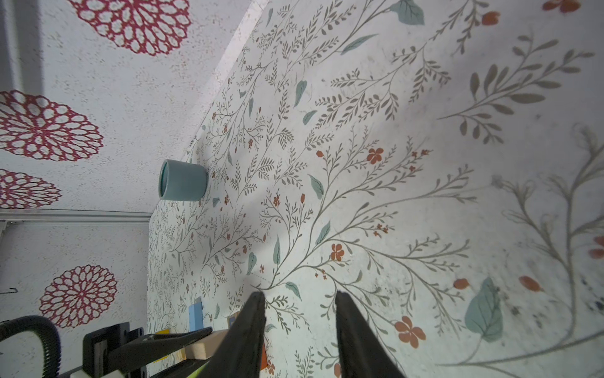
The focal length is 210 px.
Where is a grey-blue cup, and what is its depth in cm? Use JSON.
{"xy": [183, 177], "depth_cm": 41.0}
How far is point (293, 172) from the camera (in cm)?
25.9
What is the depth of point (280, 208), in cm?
26.8
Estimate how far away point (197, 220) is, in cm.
46.5
